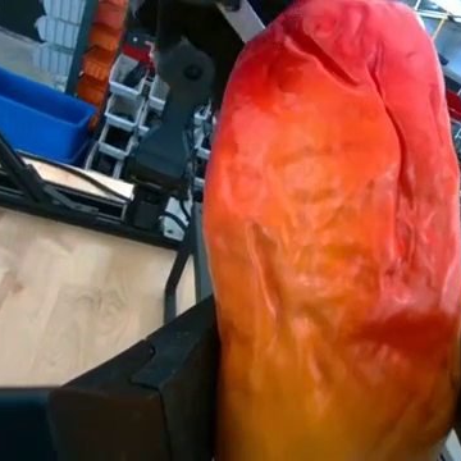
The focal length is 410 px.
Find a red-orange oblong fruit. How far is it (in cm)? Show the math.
Pixel: (332, 236)
Opposite edges: (204, 230), (460, 230)
Size in the image = 460 − 204 = 256 px
True size ≈ 4.9 cm
Distance = focal length × true size / size in the image = 410 × 4.9 / 256 = 7.8 cm
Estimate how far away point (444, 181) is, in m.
0.077
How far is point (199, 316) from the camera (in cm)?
8.5
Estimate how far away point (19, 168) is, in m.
0.540
